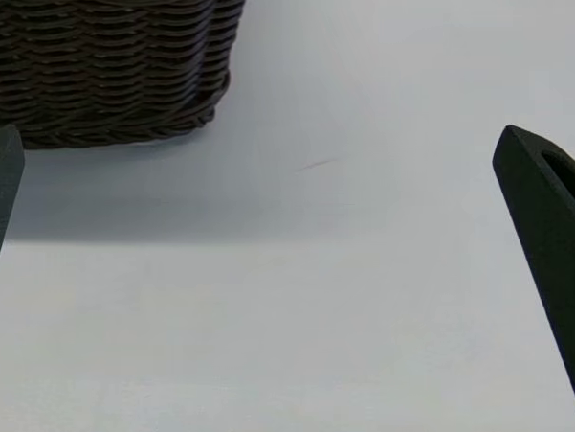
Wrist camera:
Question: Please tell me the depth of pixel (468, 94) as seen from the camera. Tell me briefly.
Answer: Pixel (468, 94) sits 375 millimeters from the camera.

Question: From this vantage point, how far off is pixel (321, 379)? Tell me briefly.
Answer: The camera depth at pixel (321, 379) is 257 millimeters.

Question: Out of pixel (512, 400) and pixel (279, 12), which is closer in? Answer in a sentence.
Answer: In the depth comparison of pixel (512, 400) and pixel (279, 12), the closer one is pixel (512, 400).

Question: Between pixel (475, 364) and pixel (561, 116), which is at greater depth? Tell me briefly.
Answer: For pixel (475, 364) versus pixel (561, 116), the deeper object is pixel (561, 116).

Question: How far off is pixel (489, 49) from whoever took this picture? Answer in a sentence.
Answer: The distance from the camera to pixel (489, 49) comes out to 406 millimeters.

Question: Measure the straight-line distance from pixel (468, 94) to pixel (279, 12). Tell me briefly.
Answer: The 3D distance between pixel (468, 94) and pixel (279, 12) comes to 136 millimeters.

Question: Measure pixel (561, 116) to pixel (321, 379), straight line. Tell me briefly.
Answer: The distance from pixel (561, 116) to pixel (321, 379) is 215 millimeters.

